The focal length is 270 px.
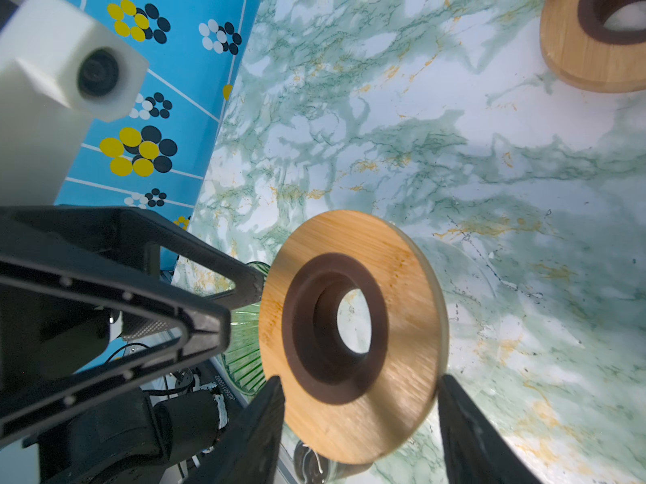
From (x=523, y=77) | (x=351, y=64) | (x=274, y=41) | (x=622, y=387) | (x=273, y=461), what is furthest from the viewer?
(x=274, y=41)

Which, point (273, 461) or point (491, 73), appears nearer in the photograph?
point (273, 461)

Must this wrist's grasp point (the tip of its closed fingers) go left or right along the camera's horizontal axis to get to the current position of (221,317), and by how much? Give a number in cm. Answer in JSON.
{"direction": "left", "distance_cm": 4.9}

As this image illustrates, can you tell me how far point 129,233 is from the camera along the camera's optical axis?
157 mm

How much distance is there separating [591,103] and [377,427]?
225 mm

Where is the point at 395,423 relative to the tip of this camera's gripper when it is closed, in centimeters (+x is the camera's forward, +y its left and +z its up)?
(0.3, -1.4, -1.4)

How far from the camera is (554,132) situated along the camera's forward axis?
16.6cm

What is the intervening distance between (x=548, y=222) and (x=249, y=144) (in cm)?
37.9

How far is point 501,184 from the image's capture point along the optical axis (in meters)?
0.185

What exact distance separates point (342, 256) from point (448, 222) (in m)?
0.128

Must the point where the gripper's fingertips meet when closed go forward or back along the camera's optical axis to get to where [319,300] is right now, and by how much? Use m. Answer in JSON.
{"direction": "forward", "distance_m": 0.045}

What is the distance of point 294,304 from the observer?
13.8 cm

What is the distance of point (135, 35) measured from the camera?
1.443ft

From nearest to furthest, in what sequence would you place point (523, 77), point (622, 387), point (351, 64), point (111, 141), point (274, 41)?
point (622, 387) < point (523, 77) < point (351, 64) < point (274, 41) < point (111, 141)

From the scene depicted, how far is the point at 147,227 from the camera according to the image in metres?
0.156

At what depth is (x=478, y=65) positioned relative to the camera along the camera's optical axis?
206mm

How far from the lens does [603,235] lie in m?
0.144

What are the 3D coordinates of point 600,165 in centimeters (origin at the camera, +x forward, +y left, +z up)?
(14.8, -17.7, 4.6)

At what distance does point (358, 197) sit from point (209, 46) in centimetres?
43.4

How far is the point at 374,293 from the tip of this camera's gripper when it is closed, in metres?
0.033

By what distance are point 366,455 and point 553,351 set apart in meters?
0.140

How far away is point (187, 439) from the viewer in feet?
1.038

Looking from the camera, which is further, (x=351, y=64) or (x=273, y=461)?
(x=351, y=64)

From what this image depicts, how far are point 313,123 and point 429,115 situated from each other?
0.147 metres

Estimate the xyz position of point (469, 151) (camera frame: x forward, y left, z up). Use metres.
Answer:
(0.203, -0.119, 0.069)

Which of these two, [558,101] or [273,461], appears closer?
[273,461]

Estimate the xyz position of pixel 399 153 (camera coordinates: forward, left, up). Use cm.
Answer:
(24.6, -7.3, 7.9)
